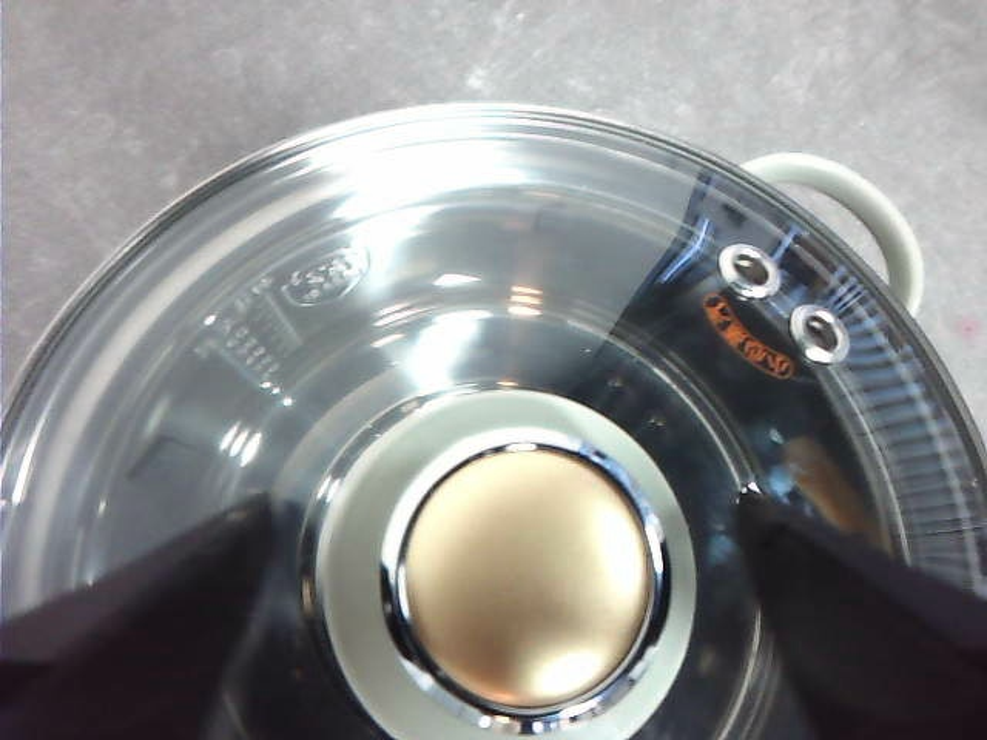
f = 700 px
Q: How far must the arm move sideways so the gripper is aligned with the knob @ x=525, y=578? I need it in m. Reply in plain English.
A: About 0.003 m right.
